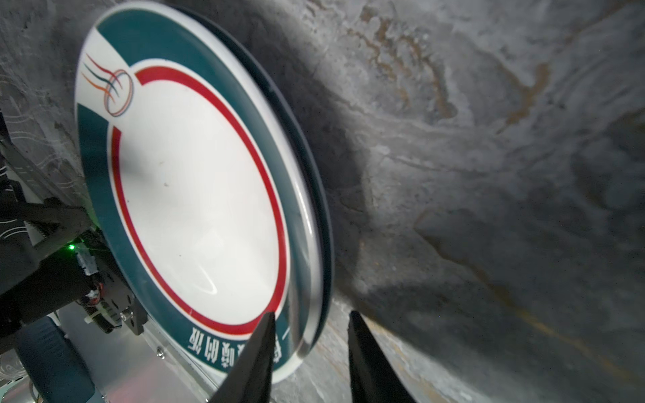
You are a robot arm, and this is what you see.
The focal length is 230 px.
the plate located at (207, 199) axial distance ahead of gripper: 1.7in
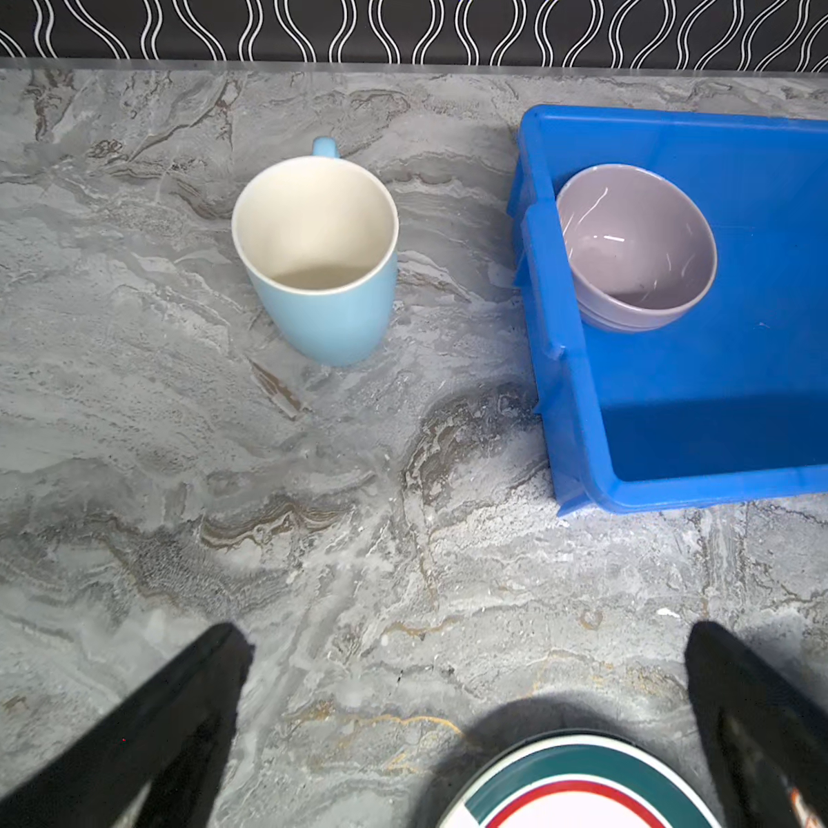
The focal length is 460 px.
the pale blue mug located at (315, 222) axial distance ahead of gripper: 9.1in
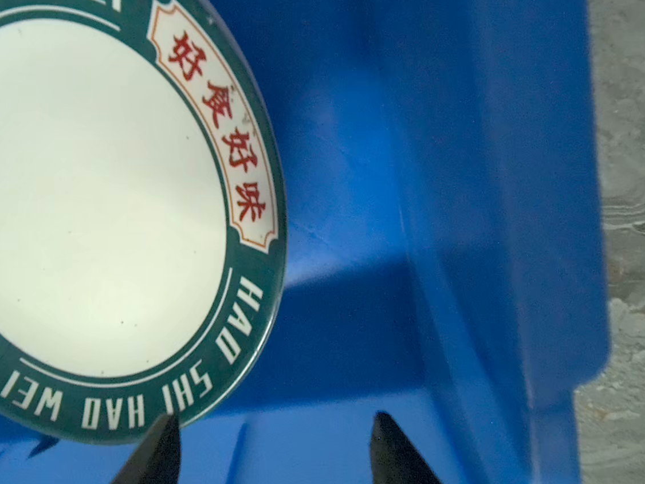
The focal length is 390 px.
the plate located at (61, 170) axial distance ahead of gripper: 3.1in
